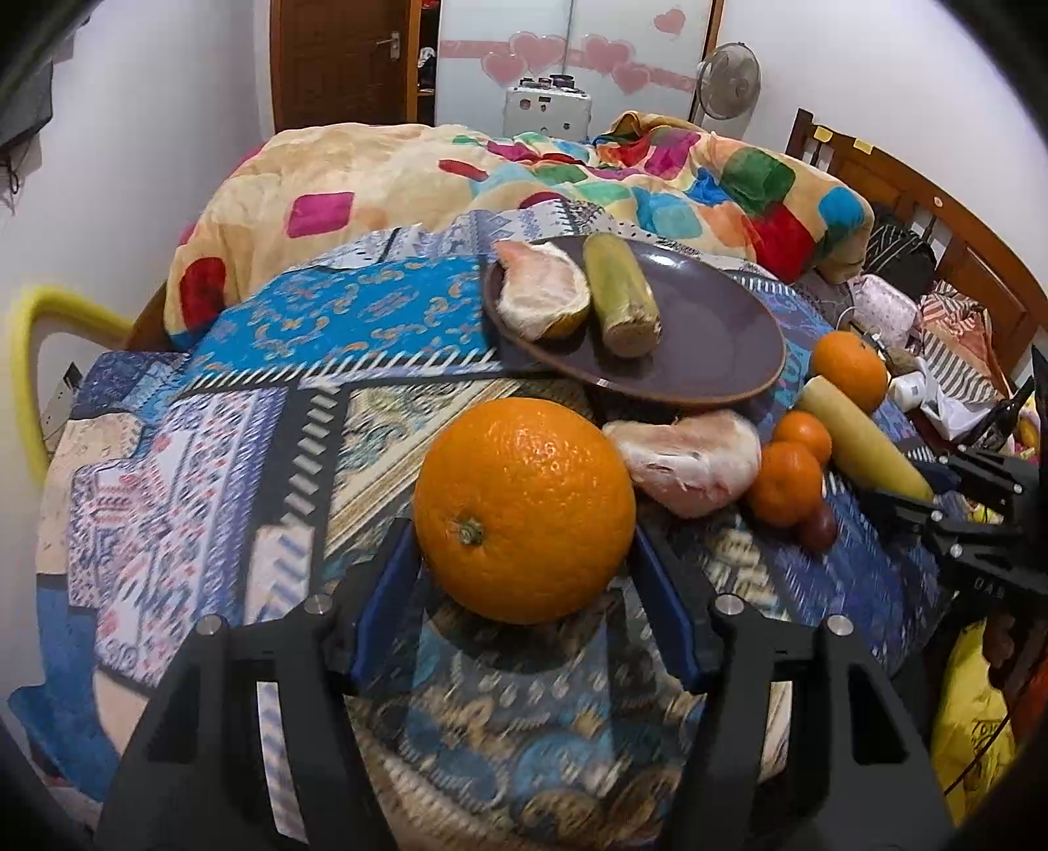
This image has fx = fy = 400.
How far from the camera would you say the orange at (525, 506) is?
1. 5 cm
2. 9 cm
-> 2
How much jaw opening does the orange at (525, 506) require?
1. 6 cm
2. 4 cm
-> 1
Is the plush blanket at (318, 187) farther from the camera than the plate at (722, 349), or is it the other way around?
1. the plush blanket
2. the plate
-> 1
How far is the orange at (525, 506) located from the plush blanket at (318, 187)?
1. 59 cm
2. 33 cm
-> 1
